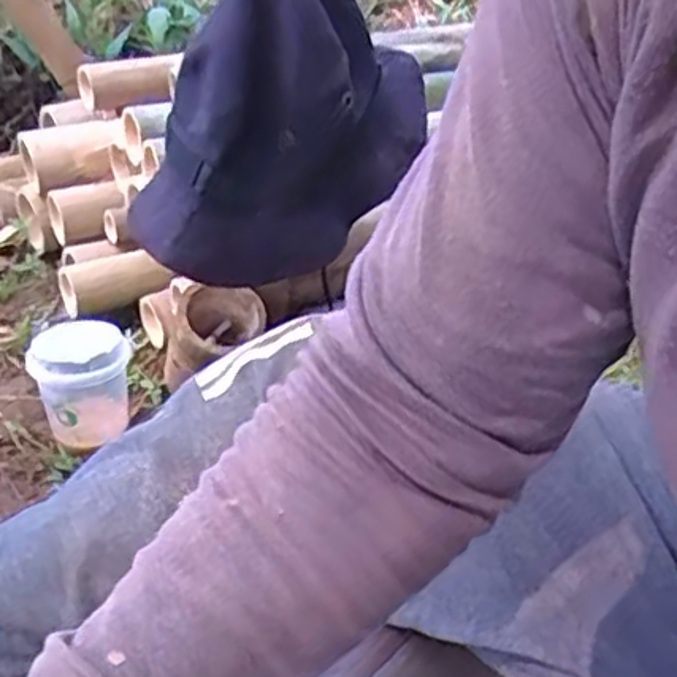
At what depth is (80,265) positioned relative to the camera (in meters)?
0.95

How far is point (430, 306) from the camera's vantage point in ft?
1.04

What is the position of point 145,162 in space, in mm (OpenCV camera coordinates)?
(-194, -176, 918)

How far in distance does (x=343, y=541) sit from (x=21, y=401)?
2.080ft

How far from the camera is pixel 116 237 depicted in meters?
1.00

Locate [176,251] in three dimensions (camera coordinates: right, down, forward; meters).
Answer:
(-0.124, -0.066, 0.698)

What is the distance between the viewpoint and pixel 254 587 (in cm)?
30.9

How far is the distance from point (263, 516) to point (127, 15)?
1196 mm

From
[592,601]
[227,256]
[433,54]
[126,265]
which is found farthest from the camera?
[433,54]

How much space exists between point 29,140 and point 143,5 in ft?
1.46

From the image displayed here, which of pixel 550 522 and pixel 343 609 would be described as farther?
pixel 550 522

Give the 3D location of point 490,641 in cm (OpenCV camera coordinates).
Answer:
(8.0, 15.9, 47.4)

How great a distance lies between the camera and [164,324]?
3.144ft

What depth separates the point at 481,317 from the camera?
1.012 feet

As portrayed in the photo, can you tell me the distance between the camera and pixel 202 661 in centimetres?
29.2

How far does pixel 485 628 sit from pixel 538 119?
290mm

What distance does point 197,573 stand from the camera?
309 mm

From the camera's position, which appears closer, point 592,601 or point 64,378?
point 592,601

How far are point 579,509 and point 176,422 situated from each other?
0.25 meters

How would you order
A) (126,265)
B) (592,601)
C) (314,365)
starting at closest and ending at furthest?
(314,365)
(592,601)
(126,265)

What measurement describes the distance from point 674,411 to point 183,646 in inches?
6.87

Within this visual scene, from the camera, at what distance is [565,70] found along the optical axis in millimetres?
268
